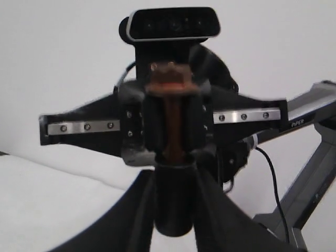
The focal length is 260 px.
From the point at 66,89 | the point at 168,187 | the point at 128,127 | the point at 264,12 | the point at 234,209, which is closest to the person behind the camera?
the point at 234,209

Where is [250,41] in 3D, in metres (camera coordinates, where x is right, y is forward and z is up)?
(0.181, 0.575, 0.163)

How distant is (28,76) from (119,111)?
0.623 metres

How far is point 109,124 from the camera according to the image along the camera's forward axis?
0.178 m

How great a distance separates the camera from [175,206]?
4.07 inches

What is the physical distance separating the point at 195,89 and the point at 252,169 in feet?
2.191

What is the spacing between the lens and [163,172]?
10.3cm

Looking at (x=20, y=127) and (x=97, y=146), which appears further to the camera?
(x=20, y=127)

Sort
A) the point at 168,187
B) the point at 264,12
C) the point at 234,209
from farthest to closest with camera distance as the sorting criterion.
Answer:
the point at 264,12 → the point at 168,187 → the point at 234,209

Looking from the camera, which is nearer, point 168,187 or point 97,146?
point 168,187

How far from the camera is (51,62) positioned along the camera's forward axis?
66.3cm

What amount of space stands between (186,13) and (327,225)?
29.59 inches

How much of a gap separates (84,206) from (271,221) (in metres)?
0.429

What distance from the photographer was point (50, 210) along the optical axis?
591mm

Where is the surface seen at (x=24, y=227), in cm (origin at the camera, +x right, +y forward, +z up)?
(-28.5, 51.8, -22.3)

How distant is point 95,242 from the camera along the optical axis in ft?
0.206

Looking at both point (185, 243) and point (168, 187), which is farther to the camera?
point (185, 243)

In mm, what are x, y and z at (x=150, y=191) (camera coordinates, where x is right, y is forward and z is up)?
(-7, 96, -28)

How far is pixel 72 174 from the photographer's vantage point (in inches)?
30.35

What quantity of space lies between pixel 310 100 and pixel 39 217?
57.2 centimetres

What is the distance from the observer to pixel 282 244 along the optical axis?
6.4 cm

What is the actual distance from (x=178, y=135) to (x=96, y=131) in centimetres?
9.1

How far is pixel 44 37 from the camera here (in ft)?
2.121
